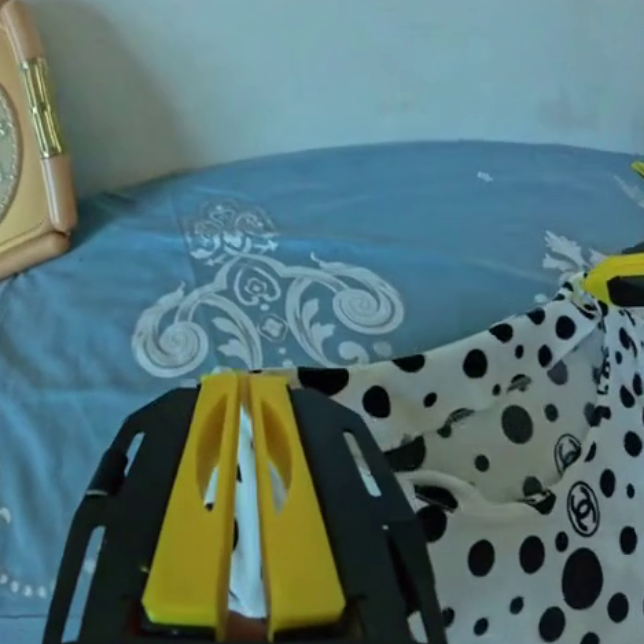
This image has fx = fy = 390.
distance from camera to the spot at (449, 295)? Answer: about 44.4cm
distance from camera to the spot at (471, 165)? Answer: about 69.5cm
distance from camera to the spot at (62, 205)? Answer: about 46.1cm
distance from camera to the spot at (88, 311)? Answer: about 41.2cm
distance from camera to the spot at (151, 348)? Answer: about 37.5cm
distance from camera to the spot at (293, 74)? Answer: about 61.8cm
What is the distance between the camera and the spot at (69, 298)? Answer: about 42.7cm
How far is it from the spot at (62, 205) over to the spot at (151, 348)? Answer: about 28.8cm
